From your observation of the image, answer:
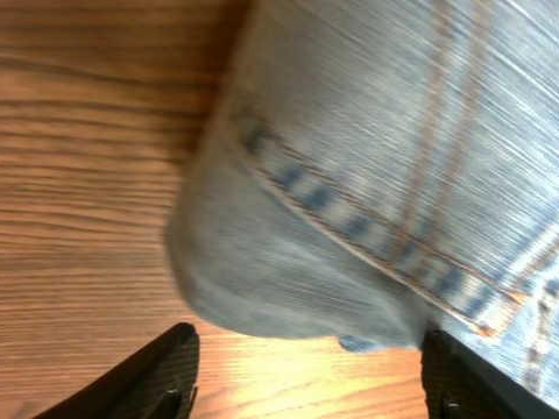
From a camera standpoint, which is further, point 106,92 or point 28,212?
point 28,212

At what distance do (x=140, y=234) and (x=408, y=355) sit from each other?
154 mm

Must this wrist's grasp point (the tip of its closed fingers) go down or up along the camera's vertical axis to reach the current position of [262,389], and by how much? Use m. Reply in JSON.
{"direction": "down", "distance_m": 0.065}

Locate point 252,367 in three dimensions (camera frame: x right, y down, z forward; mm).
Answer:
(-14, 83, 199)

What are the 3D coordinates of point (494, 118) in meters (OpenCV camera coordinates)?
(0.074, -0.031, 0.123)

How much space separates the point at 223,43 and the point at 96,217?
0.080 m

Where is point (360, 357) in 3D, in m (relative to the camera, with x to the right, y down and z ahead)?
(0.045, 0.081, 0.203)

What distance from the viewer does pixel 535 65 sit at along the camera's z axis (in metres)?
0.119

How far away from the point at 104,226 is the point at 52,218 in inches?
0.70

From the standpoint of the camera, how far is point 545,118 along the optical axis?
0.416ft

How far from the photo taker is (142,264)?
6.35 inches

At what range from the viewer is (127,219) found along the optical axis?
0.492ft

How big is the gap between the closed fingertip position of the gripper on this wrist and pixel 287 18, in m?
0.085

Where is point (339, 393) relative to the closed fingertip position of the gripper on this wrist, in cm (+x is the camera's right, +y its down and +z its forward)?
(2.8, 7.4, 12.2)

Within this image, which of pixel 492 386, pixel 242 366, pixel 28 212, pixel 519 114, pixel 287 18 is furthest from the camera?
pixel 242 366

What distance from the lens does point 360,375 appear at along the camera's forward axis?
210 mm

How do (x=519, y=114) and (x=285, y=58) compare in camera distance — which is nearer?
(x=285, y=58)

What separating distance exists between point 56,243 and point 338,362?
146mm

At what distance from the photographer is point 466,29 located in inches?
4.27

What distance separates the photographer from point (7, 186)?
5.54 inches

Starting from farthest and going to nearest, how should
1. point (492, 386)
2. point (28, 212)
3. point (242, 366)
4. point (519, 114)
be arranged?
point (242, 366)
point (28, 212)
point (519, 114)
point (492, 386)

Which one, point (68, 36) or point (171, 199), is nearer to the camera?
point (68, 36)

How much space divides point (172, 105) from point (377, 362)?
0.168 meters

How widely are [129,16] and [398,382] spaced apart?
220mm

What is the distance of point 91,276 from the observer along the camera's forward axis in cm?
16.3

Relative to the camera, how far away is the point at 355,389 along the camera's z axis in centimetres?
21.6

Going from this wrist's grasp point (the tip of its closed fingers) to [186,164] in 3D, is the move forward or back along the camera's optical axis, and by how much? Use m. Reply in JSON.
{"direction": "forward", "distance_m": 0.045}
